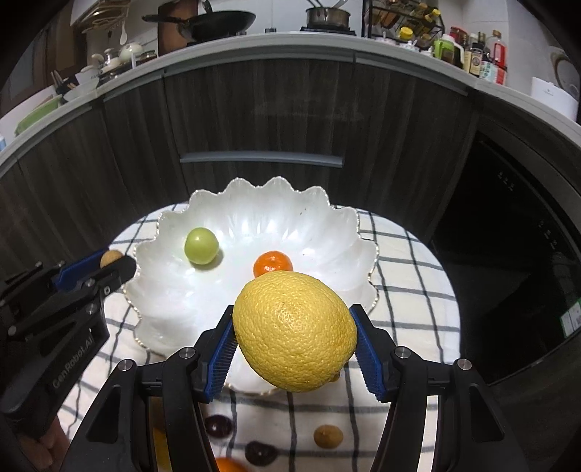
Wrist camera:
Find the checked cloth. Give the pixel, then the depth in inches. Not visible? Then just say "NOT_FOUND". x=406, y=291, 11 inches
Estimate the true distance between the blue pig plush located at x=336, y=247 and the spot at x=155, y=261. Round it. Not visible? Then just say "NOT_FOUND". NOT_FOUND
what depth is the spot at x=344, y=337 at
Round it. Roughly 3 inches
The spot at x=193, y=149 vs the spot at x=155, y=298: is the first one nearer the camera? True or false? False
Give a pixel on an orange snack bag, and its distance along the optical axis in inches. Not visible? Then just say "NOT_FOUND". NOT_FOUND
